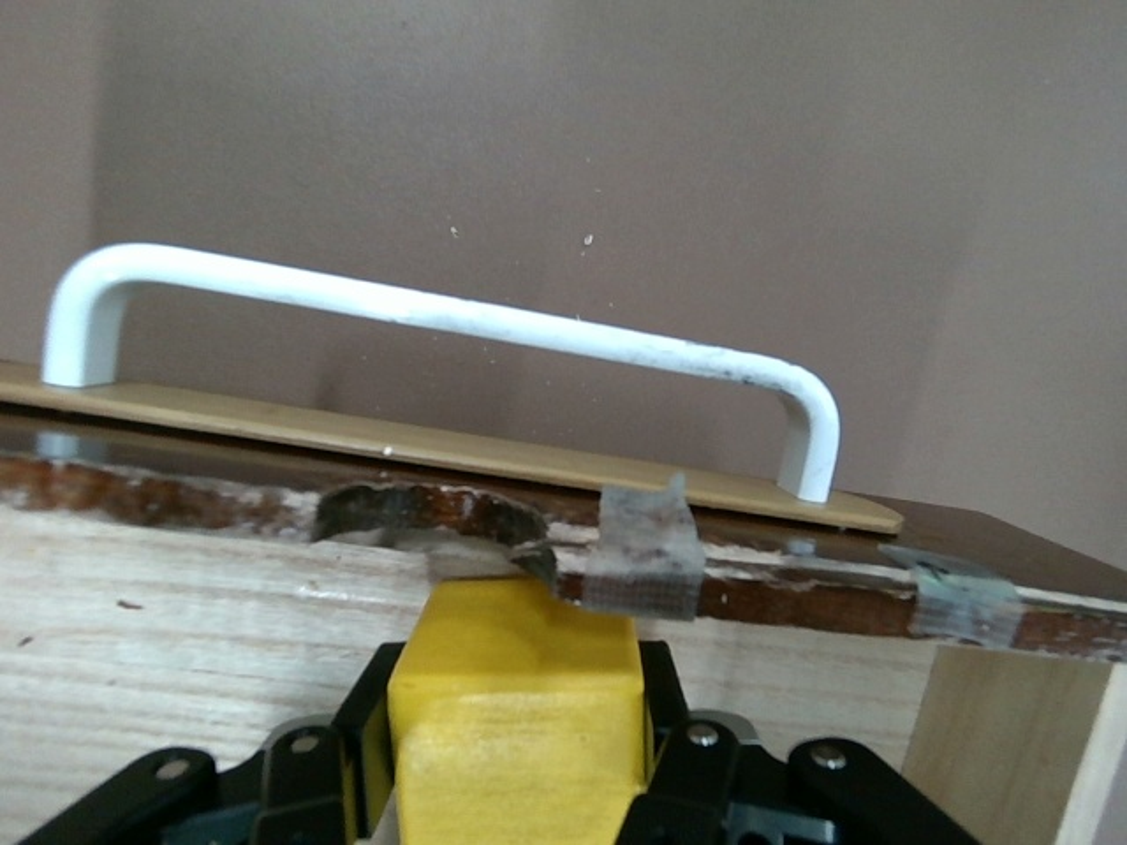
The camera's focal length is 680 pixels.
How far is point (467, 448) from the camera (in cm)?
14.0
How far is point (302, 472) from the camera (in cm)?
11.6
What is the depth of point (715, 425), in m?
0.301
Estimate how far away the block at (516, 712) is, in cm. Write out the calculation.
True size ≈ 4.9 cm
Opposite edges: (388, 712), (648, 712)
Size in the image = 648 - 388 = 260 px
Distance from the camera = focal length × true size / size in the image = 680 × 4.9 / 260 = 12.8 cm
